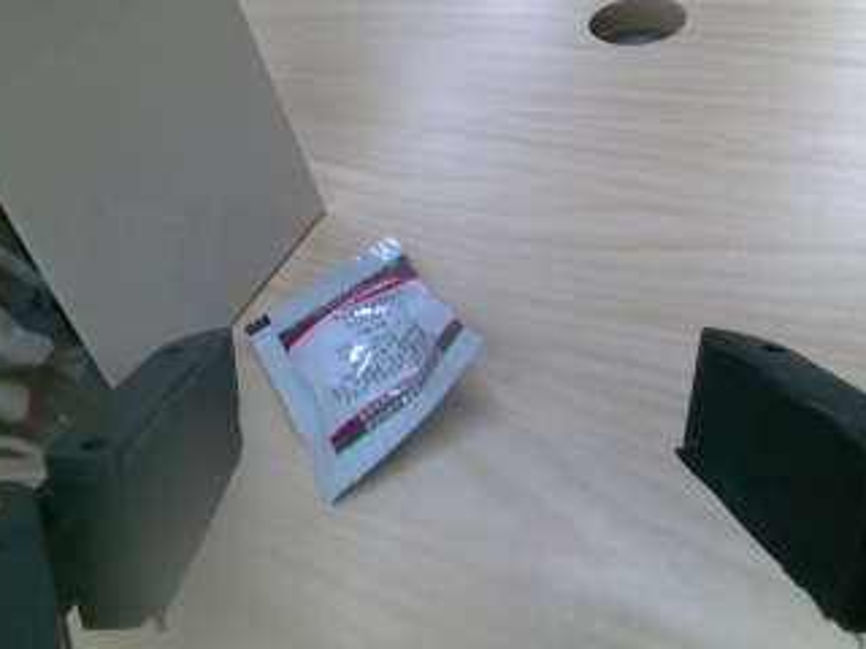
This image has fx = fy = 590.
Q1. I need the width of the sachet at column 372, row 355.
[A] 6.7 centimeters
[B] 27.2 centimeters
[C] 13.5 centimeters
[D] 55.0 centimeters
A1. [A] 6.7 centimeters

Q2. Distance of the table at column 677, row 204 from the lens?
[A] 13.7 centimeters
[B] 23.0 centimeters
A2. [B] 23.0 centimeters

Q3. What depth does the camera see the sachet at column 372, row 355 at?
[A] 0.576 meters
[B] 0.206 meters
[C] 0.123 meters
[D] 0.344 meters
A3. [B] 0.206 meters

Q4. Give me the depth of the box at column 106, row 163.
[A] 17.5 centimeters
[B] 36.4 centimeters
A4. [A] 17.5 centimeters

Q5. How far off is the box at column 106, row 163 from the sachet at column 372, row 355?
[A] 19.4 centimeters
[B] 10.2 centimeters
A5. [B] 10.2 centimeters

